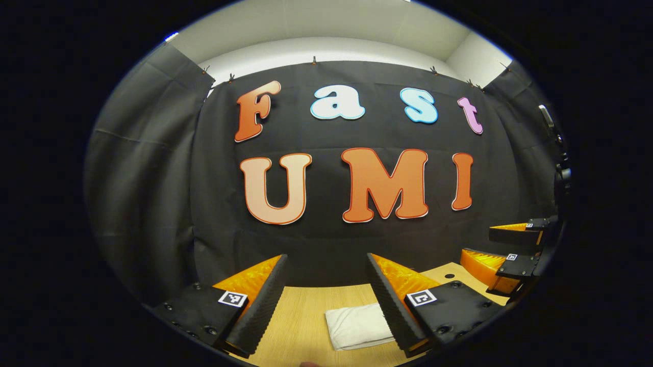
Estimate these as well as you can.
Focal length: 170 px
Camera-to-point at (257, 90) range? Give it in inches. Roughly is fine. Number only. Answer: 27
Camera-to-point at (324, 295) range? Give it in inches. Roughly is fine. Number only. Answer: 25
Camera-to-point at (195, 185) range? Give it in inches. Roughly is fine. Number only. Answer: 25
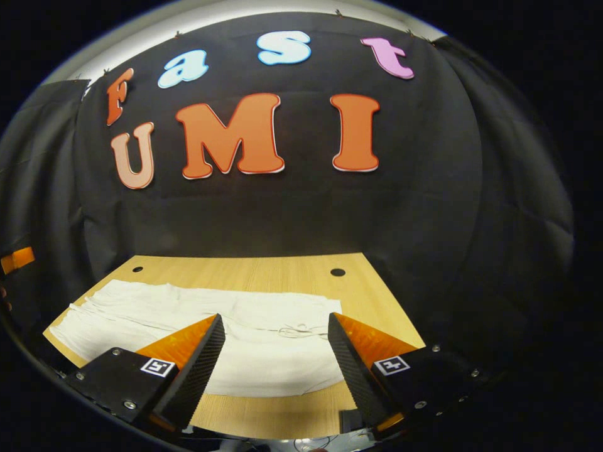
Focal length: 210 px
Camera-to-point at (157, 364) range? Give it in inches. Roughly is fine. Number only. Answer: 2
Camera-to-point at (379, 177) range? Give it in inches. Roughly is fine. Number only. Answer: 26
Camera-to-point at (176, 93) range? Give it in inches. Roughly is fine. Number only. Answer: 18
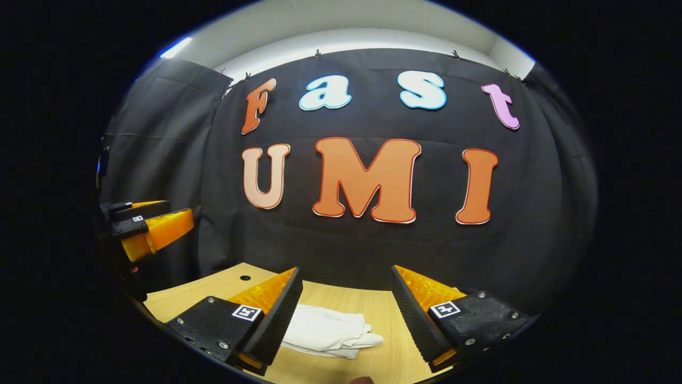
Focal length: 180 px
Camera-to-point at (334, 68) range? Give it in inches. Roughly is fine. Number only. Answer: 23
Camera-to-point at (463, 164) range? Give it in inches. Roughly is fine. Number only. Answer: 19
Camera-to-point at (384, 188) range? Give it in inches. Roughly is fine. Number only. Answer: 22
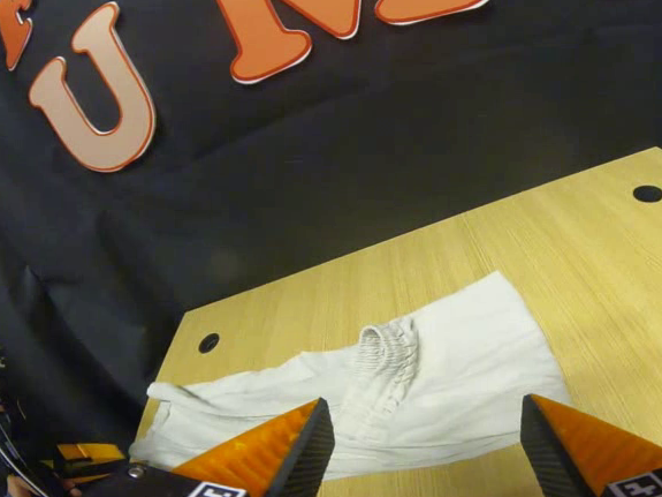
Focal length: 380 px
Camera-to-point at (431, 476) range? Give it in inches. Roughly is fine. Number only. Answer: 11
Camera-to-point at (541, 313) range? Give it in inches. Roughly is fine. Number only. Answer: 15
Camera-to-point at (420, 280) range? Give it in inches. Roughly is fine. Number only. Answer: 22
